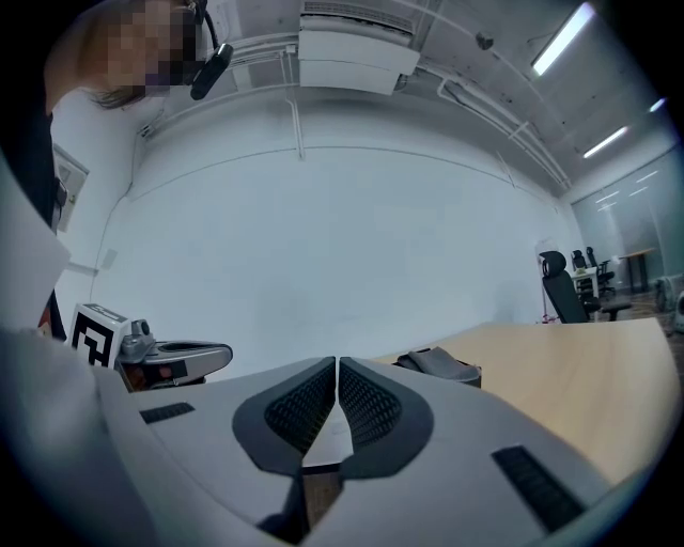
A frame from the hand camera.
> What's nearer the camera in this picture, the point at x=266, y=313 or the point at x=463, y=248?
The point at x=266, y=313.
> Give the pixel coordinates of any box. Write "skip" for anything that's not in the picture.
x=473, y=377
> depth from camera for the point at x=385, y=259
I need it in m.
0.854 metres.
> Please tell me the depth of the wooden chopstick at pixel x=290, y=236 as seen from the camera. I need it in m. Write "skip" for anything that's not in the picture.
skip
